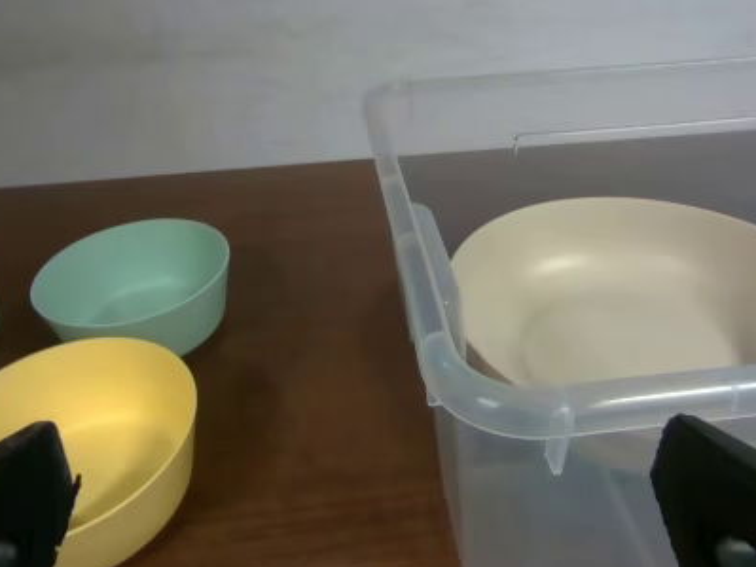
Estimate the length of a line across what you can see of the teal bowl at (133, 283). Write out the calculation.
Physical size ≈ 11.3 cm
Edge pixels: (41, 270), (223, 291)
Size in pixels = sqrt((223 - 41)^2 + (291 - 270)^2) = 183 px
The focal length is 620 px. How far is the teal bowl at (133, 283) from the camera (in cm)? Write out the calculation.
Distance from the camera = focal length * physical size / size in pixels = 620 * 11.3 / 183 = 38.3 cm
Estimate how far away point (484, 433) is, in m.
0.18
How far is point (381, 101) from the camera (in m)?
0.37
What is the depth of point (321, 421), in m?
0.32
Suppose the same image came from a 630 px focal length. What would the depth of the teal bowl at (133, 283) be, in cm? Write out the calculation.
Distance from the camera = focal length * physical size / size in pixels = 630 * 11.3 / 183 = 38.9 cm
